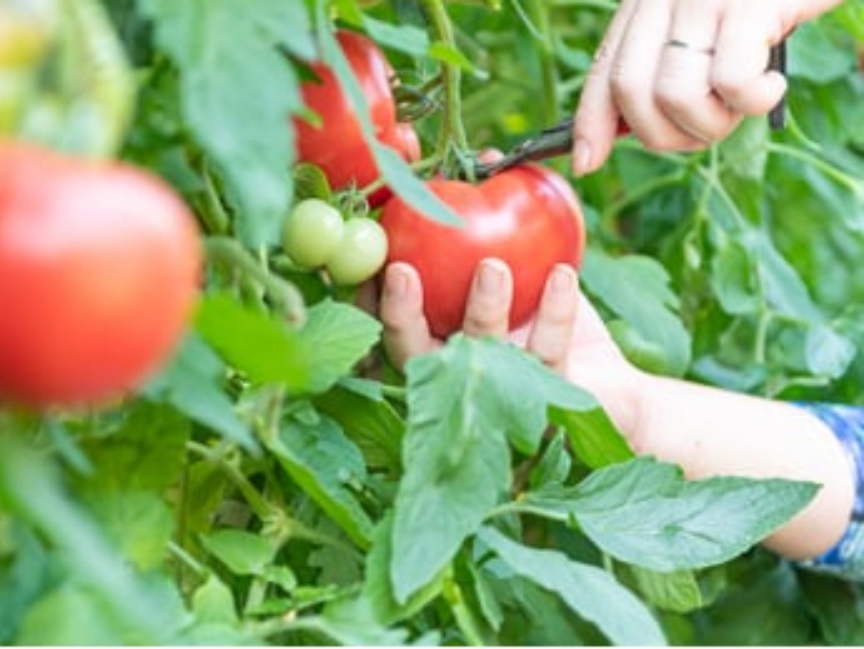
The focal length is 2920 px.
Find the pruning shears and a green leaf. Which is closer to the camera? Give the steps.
Pruning shears: at (564, 131), depth ≈ 140.4 cm
Green leaf: at (224, 38), depth ≈ 90.6 cm
Comparison: 90.6 < 140.4
Answer: green leaf
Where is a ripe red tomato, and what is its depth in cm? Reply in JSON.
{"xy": [41, 271], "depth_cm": 77.3}
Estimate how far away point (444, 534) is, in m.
1.112
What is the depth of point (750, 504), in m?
1.219
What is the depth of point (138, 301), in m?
0.782
